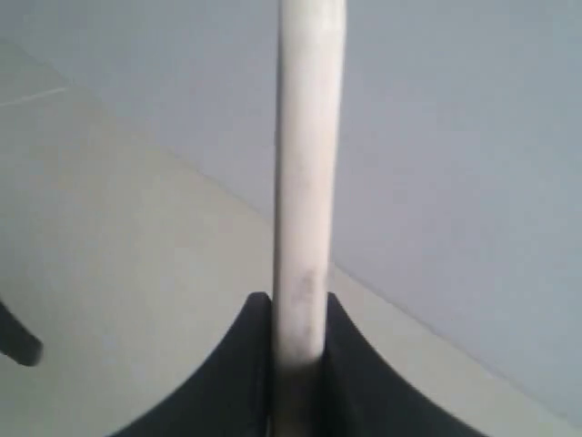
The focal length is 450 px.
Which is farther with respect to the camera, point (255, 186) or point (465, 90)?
point (255, 186)

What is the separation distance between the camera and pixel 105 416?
0.376 metres

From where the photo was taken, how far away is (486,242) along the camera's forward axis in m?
0.379

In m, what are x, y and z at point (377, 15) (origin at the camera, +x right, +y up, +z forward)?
(0.070, 0.148, 0.359)

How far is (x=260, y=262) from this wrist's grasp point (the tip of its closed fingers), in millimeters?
411

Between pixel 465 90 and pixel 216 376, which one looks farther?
pixel 465 90

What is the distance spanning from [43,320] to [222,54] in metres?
0.334

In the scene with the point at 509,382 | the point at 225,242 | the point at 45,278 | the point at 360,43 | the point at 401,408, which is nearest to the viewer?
the point at 401,408

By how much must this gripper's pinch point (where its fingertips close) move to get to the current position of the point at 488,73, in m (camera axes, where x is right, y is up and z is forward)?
(0.141, 0.123, 0.199)

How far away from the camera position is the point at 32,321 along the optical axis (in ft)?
1.443

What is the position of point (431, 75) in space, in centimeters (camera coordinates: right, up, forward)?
(11.0, 9.8, 34.9)

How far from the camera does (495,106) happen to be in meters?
0.326

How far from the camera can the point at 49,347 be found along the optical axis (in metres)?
0.421

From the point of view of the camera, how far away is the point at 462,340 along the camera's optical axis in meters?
0.444

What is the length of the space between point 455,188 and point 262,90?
0.230 meters

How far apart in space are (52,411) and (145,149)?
16.09 inches

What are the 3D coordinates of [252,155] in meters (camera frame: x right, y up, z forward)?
(-0.046, 0.057, 0.545)

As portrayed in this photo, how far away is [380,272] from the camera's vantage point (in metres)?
0.481

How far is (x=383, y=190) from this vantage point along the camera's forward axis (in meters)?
0.431

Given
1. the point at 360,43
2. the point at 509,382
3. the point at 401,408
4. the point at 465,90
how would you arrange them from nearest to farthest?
the point at 401,408, the point at 465,90, the point at 360,43, the point at 509,382

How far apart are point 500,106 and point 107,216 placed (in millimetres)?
462

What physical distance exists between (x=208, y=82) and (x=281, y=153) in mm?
498

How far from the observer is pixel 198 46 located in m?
0.530

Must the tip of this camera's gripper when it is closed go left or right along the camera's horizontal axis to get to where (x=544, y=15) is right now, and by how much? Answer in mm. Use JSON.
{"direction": "right", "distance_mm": 159}

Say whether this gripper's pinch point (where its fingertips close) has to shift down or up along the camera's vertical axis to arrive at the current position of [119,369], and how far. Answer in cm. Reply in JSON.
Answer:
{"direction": "down", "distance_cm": 12.0}

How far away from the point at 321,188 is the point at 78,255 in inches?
19.88

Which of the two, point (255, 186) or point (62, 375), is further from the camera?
point (255, 186)
